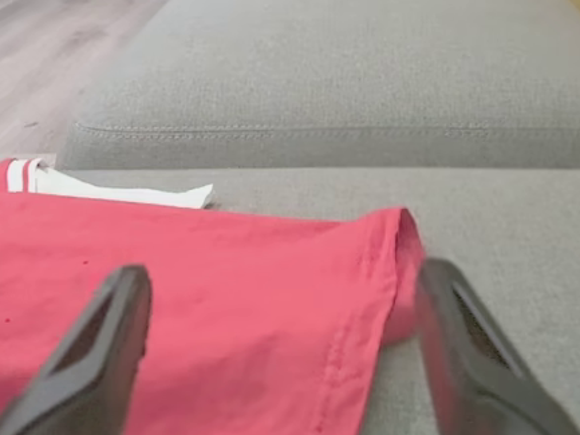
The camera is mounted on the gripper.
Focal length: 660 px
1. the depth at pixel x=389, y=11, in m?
0.708 m
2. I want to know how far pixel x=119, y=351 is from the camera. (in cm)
8.9 cm
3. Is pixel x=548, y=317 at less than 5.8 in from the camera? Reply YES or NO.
NO
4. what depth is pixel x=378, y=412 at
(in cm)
22.6 cm
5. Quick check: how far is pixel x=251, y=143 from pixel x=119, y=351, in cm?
47.7 cm
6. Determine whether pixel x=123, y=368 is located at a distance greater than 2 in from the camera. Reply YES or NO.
YES
